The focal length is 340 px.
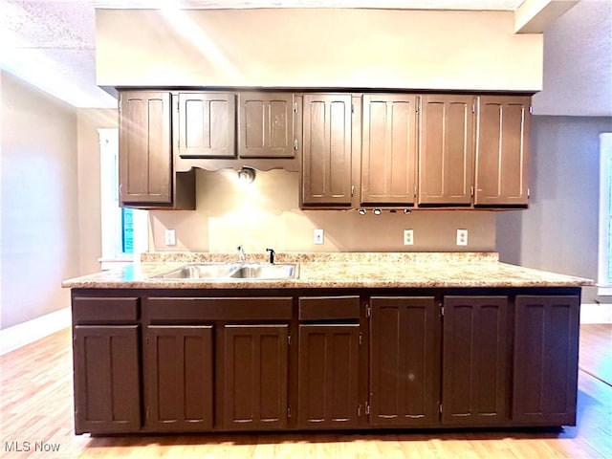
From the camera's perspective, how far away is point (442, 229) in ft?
8.91

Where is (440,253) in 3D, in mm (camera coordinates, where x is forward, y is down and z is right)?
(2678, 192, 1058)

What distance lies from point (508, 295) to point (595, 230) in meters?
3.35

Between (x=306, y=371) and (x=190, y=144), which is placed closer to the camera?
(x=306, y=371)

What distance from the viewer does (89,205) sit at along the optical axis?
427 centimetres

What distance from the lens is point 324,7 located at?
229 centimetres

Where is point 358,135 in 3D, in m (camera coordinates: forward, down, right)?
(2.30, -0.64, 0.35)

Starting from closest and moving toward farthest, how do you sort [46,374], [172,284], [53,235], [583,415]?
[172,284] → [583,415] → [46,374] → [53,235]

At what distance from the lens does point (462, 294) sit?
195 centimetres

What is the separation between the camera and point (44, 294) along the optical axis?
375cm

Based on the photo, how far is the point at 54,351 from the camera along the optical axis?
3305 mm

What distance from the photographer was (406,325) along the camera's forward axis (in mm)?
1941

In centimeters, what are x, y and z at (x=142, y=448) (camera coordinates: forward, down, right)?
(190, 122, -92)

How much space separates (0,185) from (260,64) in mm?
2771

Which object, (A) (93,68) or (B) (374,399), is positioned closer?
(B) (374,399)

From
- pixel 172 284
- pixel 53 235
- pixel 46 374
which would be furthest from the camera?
pixel 53 235

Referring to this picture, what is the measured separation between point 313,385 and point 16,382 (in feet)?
7.97

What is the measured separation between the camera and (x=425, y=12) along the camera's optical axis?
2326mm

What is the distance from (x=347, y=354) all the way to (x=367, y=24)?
2.15 meters

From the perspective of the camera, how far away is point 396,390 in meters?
1.95

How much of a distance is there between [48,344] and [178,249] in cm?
208

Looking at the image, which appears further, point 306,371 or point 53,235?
point 53,235

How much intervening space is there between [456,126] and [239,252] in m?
1.79
